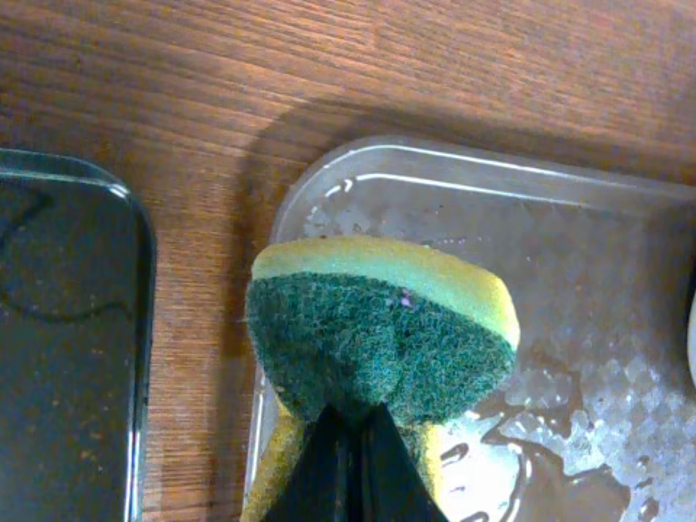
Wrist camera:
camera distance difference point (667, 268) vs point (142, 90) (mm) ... 80
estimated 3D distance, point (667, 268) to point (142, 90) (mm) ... 268
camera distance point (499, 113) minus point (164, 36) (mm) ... 40
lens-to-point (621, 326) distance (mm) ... 247
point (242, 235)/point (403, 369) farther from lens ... point (242, 235)
